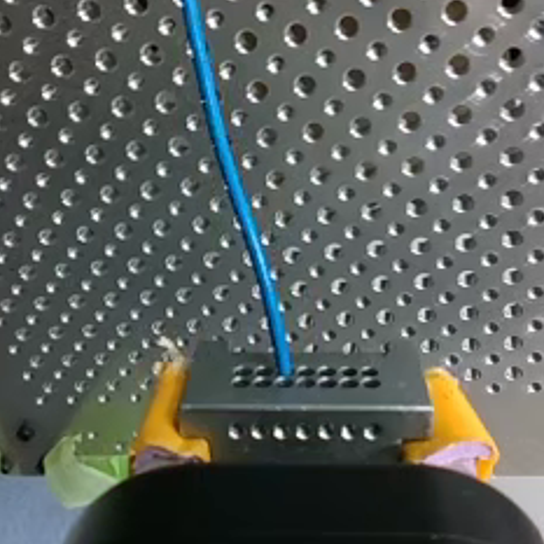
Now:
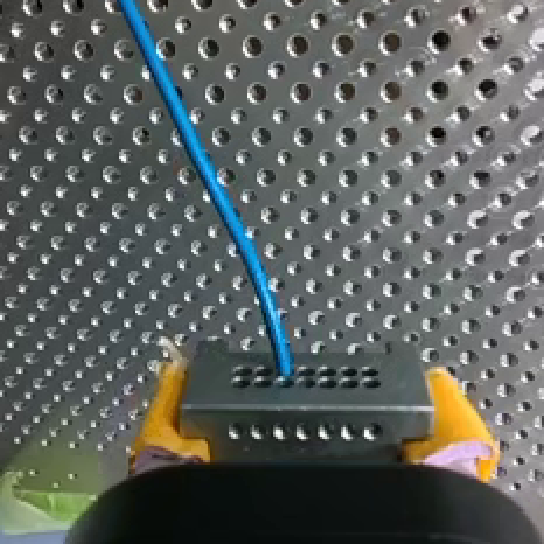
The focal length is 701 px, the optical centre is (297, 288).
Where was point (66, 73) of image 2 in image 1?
out of view
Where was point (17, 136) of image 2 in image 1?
[30, 20]
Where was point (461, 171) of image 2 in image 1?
out of view
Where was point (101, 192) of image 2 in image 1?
[140, 82]
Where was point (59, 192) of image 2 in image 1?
[89, 89]
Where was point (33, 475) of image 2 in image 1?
[93, 438]
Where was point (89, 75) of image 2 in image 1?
out of view
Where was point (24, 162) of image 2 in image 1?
[42, 54]
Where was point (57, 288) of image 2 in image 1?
[98, 213]
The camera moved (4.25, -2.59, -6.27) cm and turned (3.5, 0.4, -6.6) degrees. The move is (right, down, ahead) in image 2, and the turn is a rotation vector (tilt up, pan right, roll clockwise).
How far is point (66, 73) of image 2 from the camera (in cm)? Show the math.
Same point in image 1: out of view, so can't triangulate
Estimated depth ≈ 33.3 cm
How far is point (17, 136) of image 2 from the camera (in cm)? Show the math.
Same point in image 1: (30, 20)
Lens distortion: small
With the camera's turn undone = (30, 20) rotated by (-3.5, -0.4, 6.6) degrees = (60, 39)
Shift in y = 39 - 136 = -97 px
Pixels from centre = 39 - 288 = -249 px
Depth = (focal length · move down - pixels from centre · move ahead) / shift = (701 · (-2.59) - (-249) · (-6.27)) / (-97) = (-1815.59 - 1561.23) / (-97) = -3376.82 / (-97) = 34.8 cm
